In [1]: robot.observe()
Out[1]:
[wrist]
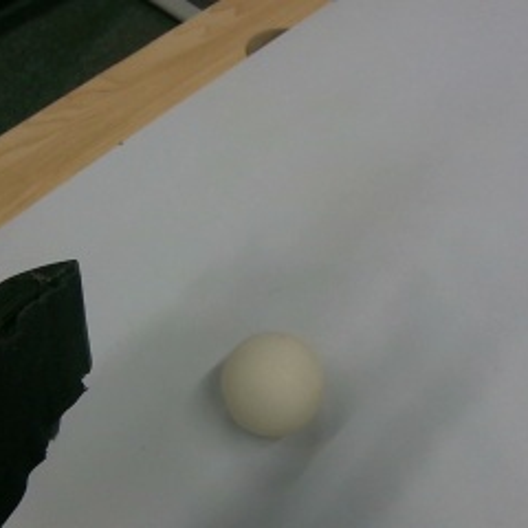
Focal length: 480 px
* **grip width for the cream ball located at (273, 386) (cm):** 4
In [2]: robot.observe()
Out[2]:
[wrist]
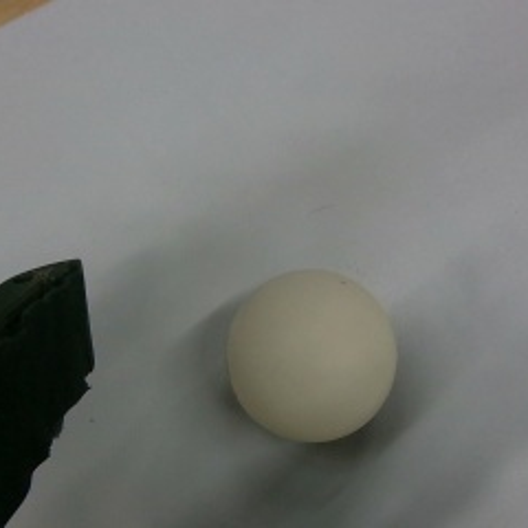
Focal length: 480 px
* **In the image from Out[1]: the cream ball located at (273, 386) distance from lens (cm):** 17
